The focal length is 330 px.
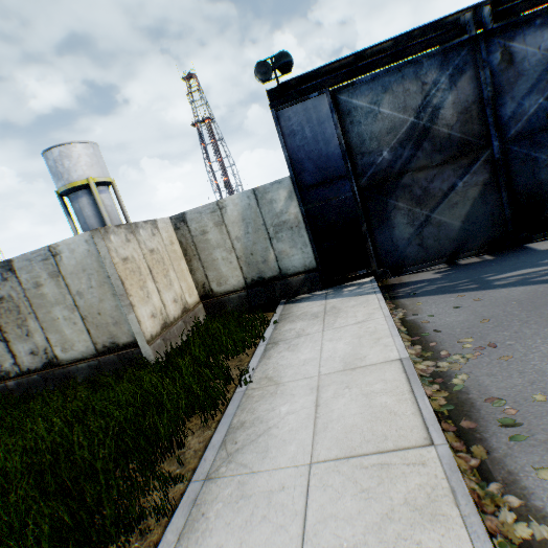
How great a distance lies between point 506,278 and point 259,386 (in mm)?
5960

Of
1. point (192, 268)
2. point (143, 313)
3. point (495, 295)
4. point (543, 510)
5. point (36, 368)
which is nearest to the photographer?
point (543, 510)

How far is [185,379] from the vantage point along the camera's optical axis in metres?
6.70

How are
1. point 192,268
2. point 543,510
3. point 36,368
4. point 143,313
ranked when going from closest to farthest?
point 543,510, point 143,313, point 36,368, point 192,268

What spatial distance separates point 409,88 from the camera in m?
8.87

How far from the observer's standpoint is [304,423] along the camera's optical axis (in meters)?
4.47

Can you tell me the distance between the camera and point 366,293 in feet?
28.9

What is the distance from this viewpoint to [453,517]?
269cm

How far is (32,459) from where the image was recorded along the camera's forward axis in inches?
214

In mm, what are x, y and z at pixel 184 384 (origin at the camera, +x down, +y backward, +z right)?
(2190, -6719, -1767)

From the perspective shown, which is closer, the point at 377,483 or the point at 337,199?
the point at 377,483

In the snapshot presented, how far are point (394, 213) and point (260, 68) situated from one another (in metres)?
5.69

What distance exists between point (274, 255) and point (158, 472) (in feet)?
23.2

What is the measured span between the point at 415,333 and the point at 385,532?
4084mm

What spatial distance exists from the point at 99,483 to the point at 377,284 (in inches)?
293

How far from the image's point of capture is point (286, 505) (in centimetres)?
333

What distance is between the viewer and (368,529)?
283 cm

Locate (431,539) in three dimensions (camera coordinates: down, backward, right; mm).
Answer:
(2079, -2589, 1239)

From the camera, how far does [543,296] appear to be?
19.9ft

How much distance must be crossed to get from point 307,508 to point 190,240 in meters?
8.94

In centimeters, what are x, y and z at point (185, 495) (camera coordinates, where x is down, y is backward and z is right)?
(257, -393, -102)

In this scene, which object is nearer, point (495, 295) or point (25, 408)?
point (495, 295)

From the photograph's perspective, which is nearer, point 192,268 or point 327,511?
point 327,511
